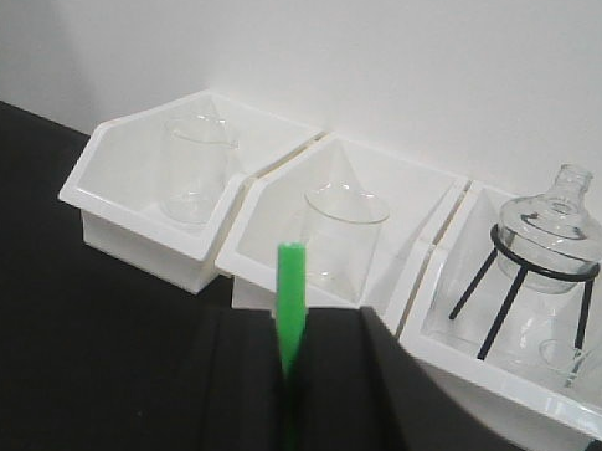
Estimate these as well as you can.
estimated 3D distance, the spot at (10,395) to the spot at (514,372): 15 in
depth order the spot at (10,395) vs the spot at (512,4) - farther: the spot at (512,4)
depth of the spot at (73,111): 32 in
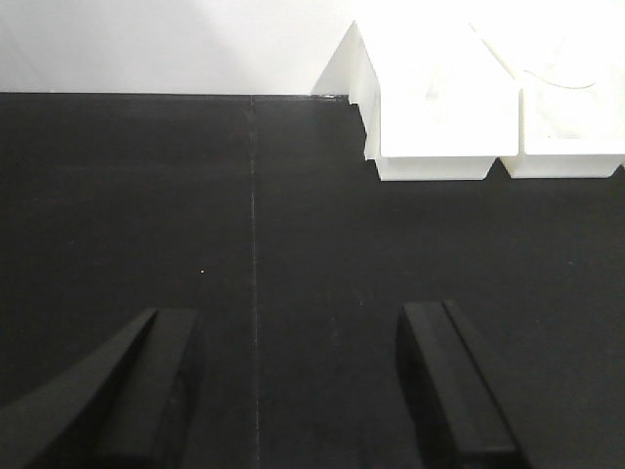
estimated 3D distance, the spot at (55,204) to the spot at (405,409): 16 in
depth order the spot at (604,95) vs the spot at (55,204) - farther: the spot at (604,95)
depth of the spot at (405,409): 15 in
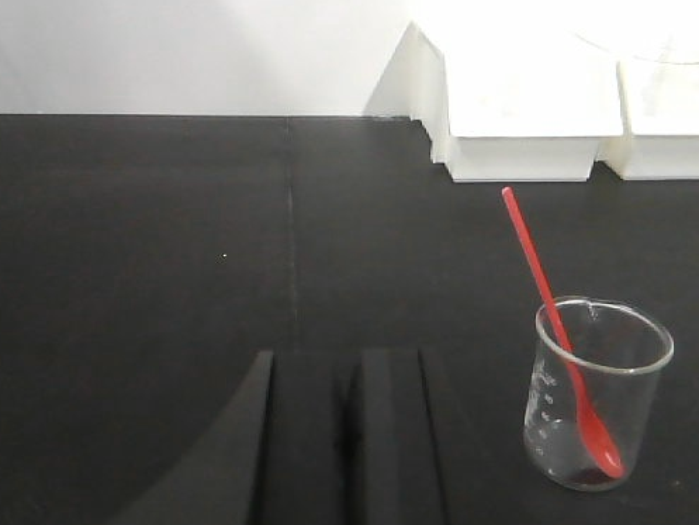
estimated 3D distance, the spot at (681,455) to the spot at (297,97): 23 in
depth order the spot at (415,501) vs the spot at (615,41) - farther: the spot at (615,41)
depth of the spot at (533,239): 22 in
